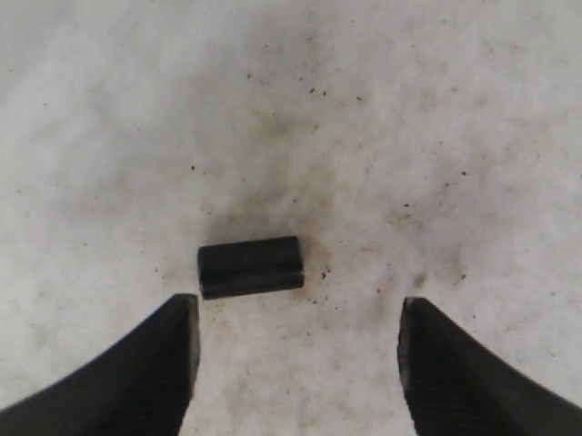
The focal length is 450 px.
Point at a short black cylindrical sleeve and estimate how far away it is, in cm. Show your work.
Location: (250, 266)
Edges: (198, 274), (302, 261)
Size in the image = √((302 - 198)² + (274 - 261)²) = 105 px
True size ≈ 3.4 cm
Depth = focal length × true size / size in the image = 450 × 3.4 / 105 = 14.6 cm
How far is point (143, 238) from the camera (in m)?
0.155
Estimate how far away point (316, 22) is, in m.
0.148
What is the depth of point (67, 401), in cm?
6.9
